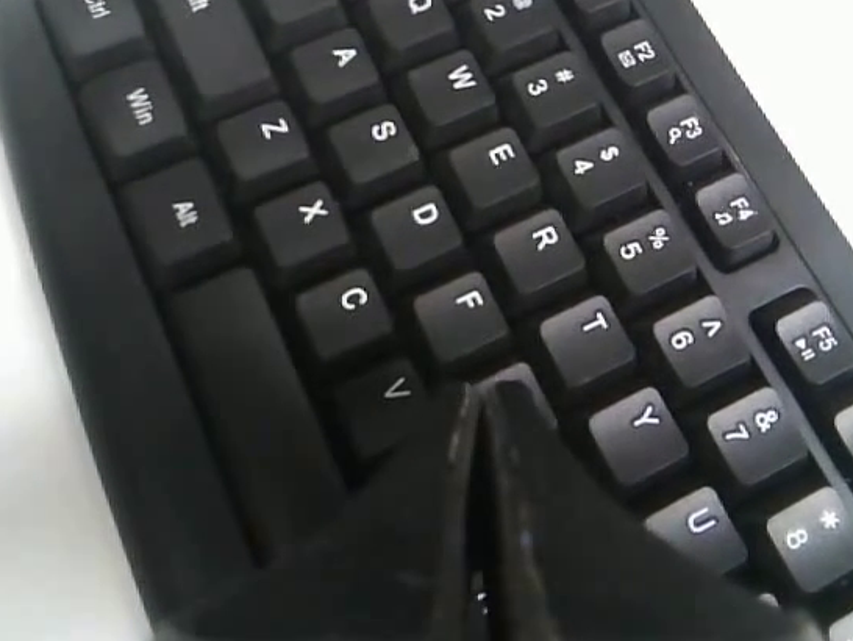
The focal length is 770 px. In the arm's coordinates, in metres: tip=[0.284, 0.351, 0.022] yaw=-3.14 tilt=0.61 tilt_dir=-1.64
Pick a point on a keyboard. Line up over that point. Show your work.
Keyboard: at (342, 164)
Where the gripper would land: (471, 477)
Gap right in the image ≈ -0.026 m
Gap up in the image ≈ 0.058 m
Image right, in the arm's axes = (cos(yaw), sin(yaw)) = (cos(-3.14), sin(-3.14)) = (-1.000, -0.002)
Image up, in the arm's axes = (-sin(yaw), cos(yaw)) = (0.002, -1.000)
Move = gap right × image right + gap up × image up = -0.026 × (-1.000, -0.002) + 0.058 × (0.002, -1.000) = (0.026, -0.058) m
Goal = tip + move = (0.284, 0.351) + (0.026, -0.058) = (0.310, 0.293) m
Distance to move = √(0.026² + (-0.058)²) = 0.064 m
Lined up before moving (within 0.02 m)? 0.064 ≥ 0.02, so no
